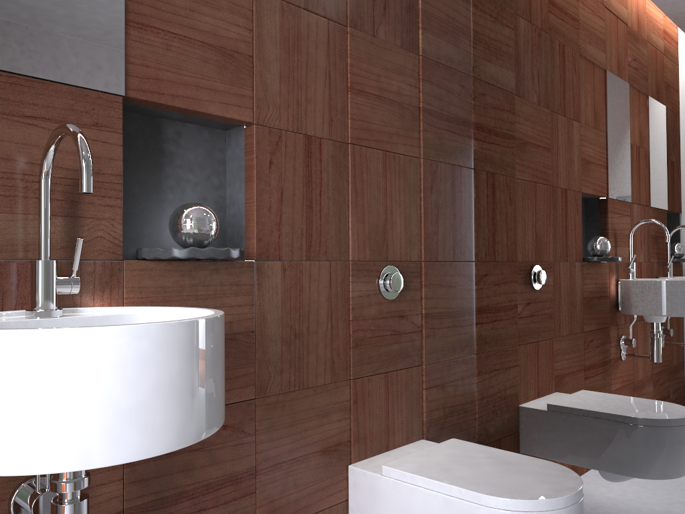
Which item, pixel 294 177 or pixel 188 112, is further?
pixel 294 177

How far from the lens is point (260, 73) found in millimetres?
1394

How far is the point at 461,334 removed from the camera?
196 cm

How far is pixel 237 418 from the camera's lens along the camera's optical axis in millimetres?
1329

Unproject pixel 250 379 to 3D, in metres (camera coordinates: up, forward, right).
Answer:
(-0.28, 1.36, -0.21)

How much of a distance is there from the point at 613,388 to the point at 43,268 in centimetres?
151

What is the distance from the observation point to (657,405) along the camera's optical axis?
1625mm

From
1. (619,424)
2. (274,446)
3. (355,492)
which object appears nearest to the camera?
(274,446)

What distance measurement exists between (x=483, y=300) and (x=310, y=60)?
990 millimetres

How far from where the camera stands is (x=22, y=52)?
1.02 m

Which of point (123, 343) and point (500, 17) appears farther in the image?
point (500, 17)

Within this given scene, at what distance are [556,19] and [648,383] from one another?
3.66ft

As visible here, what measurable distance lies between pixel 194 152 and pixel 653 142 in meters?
1.23

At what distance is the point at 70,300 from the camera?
107 cm

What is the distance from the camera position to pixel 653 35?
164 centimetres

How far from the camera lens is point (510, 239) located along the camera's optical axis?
6.36ft

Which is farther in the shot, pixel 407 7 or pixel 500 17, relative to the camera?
pixel 500 17

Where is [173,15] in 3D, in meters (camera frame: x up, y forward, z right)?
(0.50, 1.24, -0.35)

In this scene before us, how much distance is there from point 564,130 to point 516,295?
0.53 meters

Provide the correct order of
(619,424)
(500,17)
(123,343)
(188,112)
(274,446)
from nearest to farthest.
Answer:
(123,343)
(188,112)
(274,446)
(619,424)
(500,17)

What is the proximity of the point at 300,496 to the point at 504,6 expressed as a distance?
1.63 metres

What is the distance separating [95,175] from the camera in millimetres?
1110

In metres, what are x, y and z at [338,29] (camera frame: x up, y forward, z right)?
(0.61, 1.59, -0.01)
